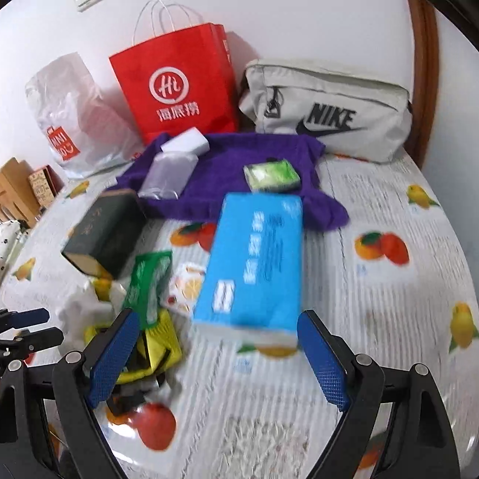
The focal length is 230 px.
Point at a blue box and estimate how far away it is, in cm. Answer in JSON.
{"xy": [253, 261], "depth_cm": 19.3}
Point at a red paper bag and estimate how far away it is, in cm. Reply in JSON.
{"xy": [176, 81], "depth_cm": 35.4}
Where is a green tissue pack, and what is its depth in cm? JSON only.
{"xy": [272, 175], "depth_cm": 31.1}
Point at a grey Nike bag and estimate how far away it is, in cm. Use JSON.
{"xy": [328, 111], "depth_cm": 31.0}
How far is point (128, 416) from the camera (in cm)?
17.5
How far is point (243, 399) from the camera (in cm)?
17.3
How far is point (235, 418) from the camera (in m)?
0.163
